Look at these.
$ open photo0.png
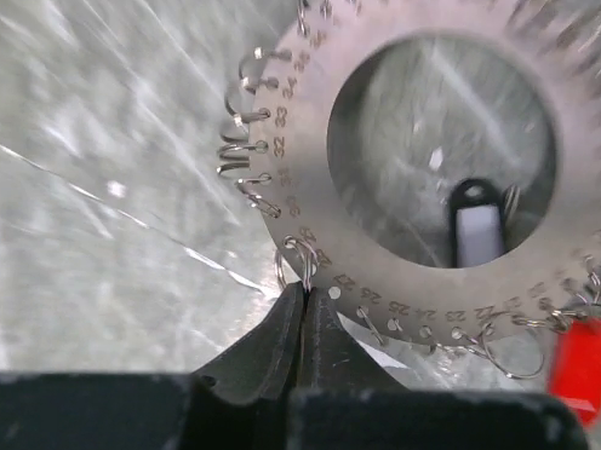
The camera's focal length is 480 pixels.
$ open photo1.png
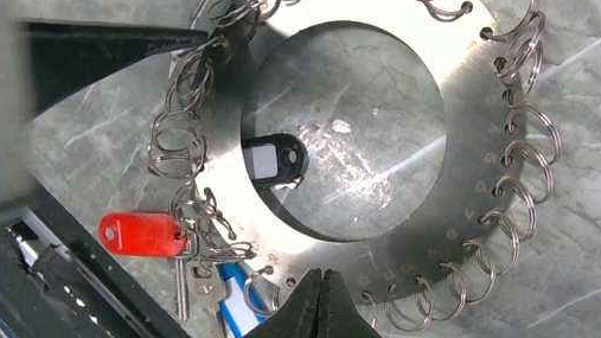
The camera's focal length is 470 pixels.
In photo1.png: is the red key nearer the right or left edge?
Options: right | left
left
